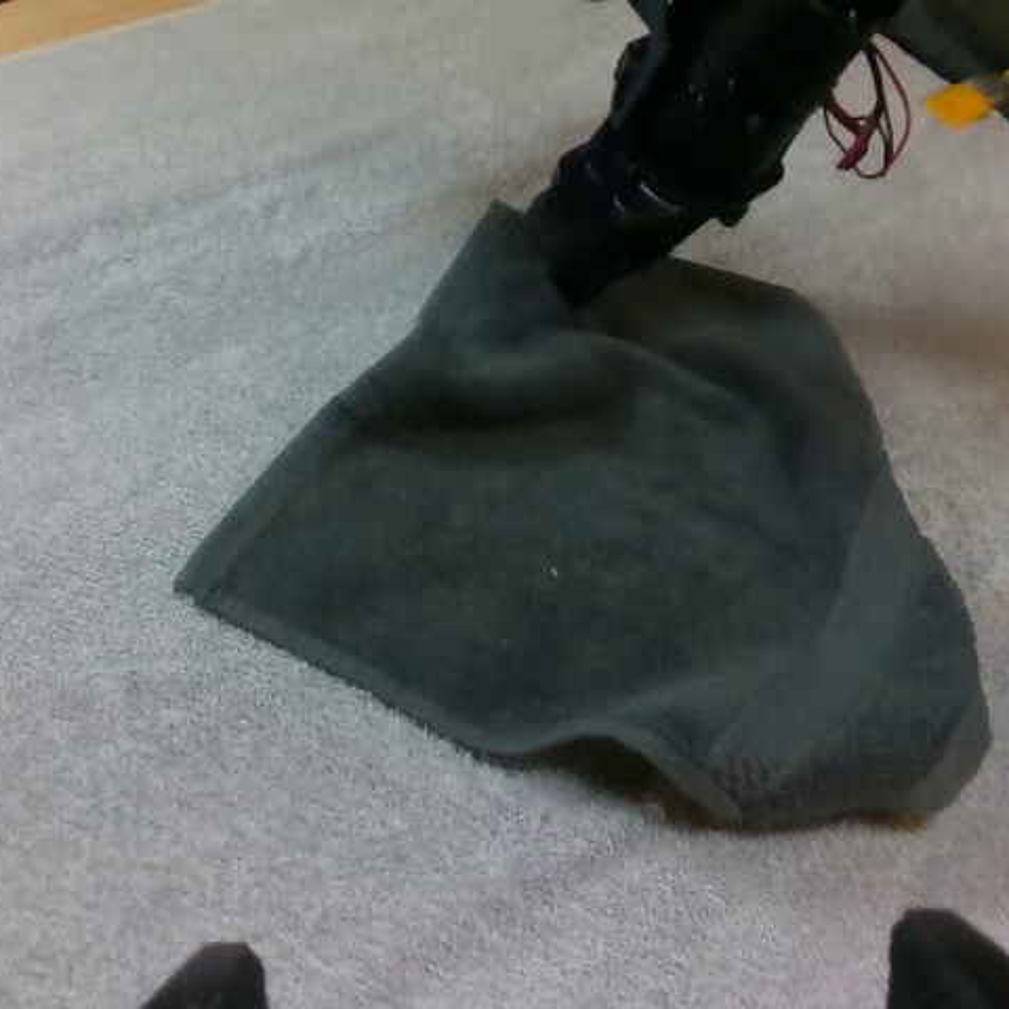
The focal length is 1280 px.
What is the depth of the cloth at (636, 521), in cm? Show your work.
Actual size ≈ 23.2 cm
Edge pixels: (309, 425), (968, 620)
Size in the image = √((968 - 309)² + (620 - 425)²) = 687 px
Distance = focal length · actual size / size in the image = 1280 · 23.2 / 687 = 43.2 cm
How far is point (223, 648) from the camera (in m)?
0.40
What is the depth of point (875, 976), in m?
0.37
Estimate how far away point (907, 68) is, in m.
0.67
